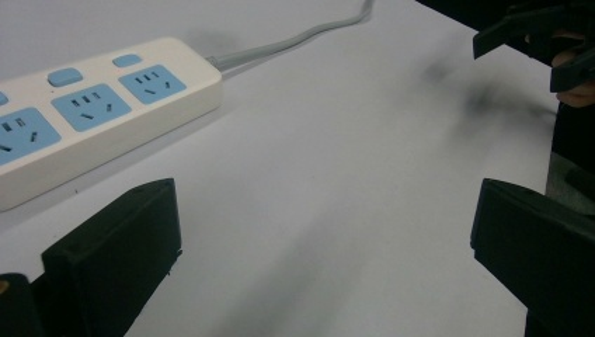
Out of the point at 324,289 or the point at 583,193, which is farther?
the point at 583,193

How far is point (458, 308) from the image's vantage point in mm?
198

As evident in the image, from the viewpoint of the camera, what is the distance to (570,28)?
0.285 meters

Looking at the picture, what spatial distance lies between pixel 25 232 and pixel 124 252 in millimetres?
153

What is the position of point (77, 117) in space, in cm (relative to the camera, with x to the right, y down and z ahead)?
(-13.3, -3.1, 18.3)

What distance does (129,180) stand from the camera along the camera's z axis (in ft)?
0.655

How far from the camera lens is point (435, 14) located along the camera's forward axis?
0.501m

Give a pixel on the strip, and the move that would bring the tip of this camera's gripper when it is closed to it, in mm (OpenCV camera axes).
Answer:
[91, 111], offset (-137, -43, 74)

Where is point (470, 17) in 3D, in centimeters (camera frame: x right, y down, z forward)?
(33.2, -29.0, 57.9)

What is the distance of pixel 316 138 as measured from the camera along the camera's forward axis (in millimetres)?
264

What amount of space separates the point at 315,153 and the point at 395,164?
73mm

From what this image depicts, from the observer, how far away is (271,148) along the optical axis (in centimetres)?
24.5

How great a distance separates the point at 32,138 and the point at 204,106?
10.8cm

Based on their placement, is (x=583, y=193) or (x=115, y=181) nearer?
(x=115, y=181)

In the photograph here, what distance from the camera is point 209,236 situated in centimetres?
18.9

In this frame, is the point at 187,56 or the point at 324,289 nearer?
the point at 324,289

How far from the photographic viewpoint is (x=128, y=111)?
0.194m

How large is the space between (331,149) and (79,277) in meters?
0.220
